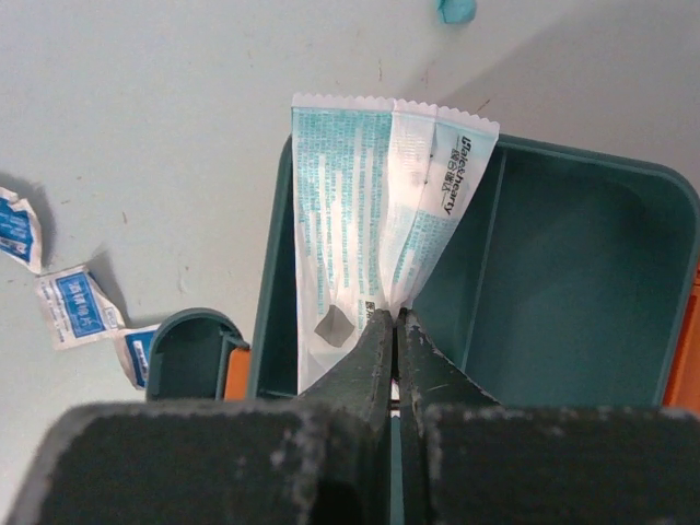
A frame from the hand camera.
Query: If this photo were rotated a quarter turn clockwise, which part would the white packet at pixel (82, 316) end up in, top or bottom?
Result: top
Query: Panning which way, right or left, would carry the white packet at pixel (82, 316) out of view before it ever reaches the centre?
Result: right
